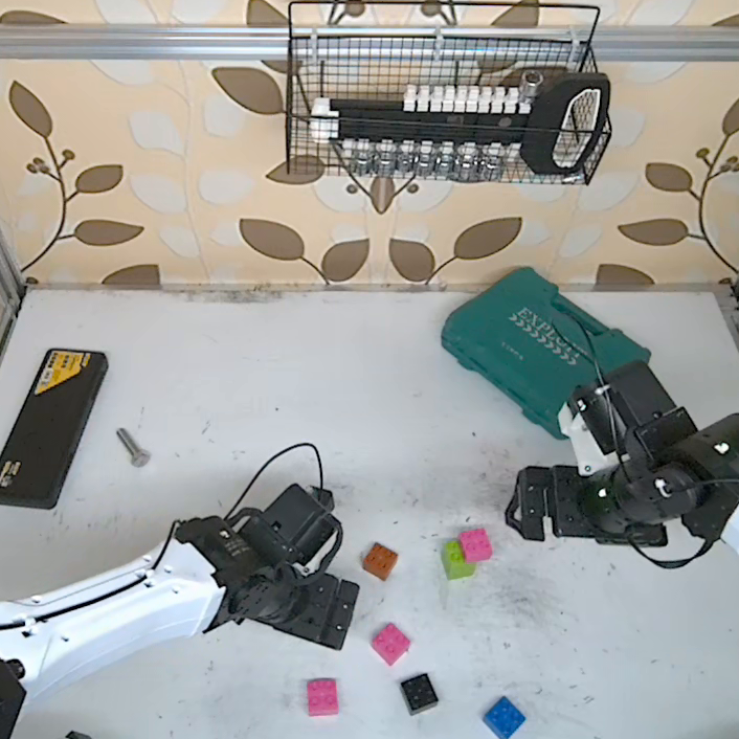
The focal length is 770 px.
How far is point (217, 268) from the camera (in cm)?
123.7
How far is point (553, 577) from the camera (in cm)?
93.1
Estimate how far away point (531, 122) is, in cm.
85.7
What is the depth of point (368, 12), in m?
0.92
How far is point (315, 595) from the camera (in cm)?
76.6
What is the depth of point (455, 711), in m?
0.84
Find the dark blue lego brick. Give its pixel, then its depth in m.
(502, 719), 0.813 m
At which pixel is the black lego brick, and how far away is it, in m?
(418, 691), 0.825 m
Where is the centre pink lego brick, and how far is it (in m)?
(390, 643), 0.869 m
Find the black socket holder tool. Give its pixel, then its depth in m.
(560, 125), 0.856 m
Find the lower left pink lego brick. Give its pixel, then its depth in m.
(323, 694), 0.823 m
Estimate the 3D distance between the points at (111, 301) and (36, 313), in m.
0.12
